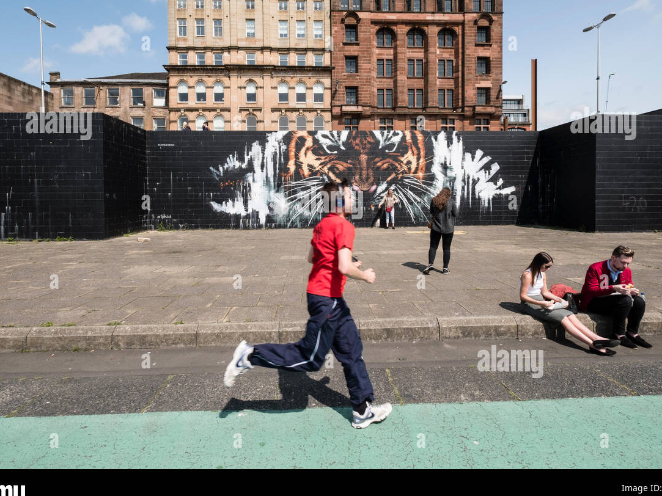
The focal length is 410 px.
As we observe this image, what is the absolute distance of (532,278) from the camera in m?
4.86

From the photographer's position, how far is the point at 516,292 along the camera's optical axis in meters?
6.01

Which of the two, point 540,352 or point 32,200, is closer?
point 540,352

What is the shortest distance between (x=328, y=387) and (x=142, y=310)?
9.53 ft

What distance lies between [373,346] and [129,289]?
3.99 metres

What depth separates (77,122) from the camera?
41.0 feet

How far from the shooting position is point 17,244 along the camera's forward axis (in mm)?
11921

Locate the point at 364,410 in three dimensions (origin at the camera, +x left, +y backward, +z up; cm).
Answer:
(-23, -291, -113)

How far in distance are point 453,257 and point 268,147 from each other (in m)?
9.36

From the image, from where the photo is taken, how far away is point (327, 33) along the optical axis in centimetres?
4050

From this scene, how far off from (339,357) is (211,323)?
2165 mm

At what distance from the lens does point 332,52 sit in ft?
130

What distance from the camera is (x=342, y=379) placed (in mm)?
3750

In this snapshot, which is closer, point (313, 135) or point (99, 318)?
point (99, 318)

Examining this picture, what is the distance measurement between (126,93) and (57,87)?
8134mm

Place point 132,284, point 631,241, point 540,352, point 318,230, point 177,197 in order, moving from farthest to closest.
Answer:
1. point 177,197
2. point 631,241
3. point 132,284
4. point 540,352
5. point 318,230

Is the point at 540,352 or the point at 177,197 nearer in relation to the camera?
the point at 540,352

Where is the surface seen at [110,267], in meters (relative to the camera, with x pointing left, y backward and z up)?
(4.37, -8.15, -0.39)

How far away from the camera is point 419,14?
38854 millimetres

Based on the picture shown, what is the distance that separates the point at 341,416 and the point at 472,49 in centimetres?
4398

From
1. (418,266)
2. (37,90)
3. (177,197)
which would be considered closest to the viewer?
(418,266)

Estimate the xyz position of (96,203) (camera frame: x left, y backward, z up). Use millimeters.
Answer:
(7304, -12725, 1384)

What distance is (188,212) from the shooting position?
51.8ft
